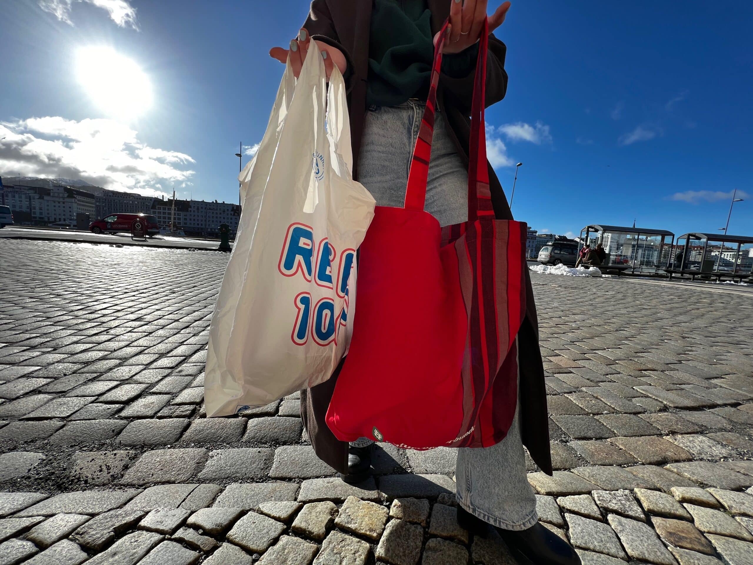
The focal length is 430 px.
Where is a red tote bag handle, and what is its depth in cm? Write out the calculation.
Pixel: (474, 144)
Opposite edges: (468, 219), (485, 19)
Apparent size = sqrt((485 - 468)^2 + (219 - 19)^2) = 201 px
Actual size ≈ 35.2 cm
Distance from the camera = focal length * actual size / apparent size = 430 * 35.2 / 201 = 75.3 cm
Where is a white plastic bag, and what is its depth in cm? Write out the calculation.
Pixel: (289, 252)
Opposite edges: (259, 405), (316, 50)
Apparent size = sqrt((316 - 259)^2 + (405 - 50)^2) = 360 px
Actual size ≈ 56.0 cm
Distance from the camera = focal length * actual size / apparent size = 430 * 56.0 / 360 = 66.9 cm
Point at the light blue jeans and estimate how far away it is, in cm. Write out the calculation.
Pixel: (448, 202)
Opposite edges: (394, 106), (508, 528)
Apparent size = sqrt((508 - 394)^2 + (528 - 106)^2) = 437 px
Actual size ≈ 91.0 cm
Distance from the camera = focal length * actual size / apparent size = 430 * 91.0 / 437 = 89.5 cm
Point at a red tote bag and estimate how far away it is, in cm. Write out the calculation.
Pixel: (435, 312)
Opposite edges: (414, 447), (486, 26)
Apparent size = sqrt((486 - 414)^2 + (447 - 26)^2) = 427 px
Actual size ≈ 68.3 cm
Distance from the camera = focal length * actual size / apparent size = 430 * 68.3 / 427 = 68.8 cm
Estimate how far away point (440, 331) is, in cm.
69.6
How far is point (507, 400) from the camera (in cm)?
74.1
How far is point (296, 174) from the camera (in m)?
0.69
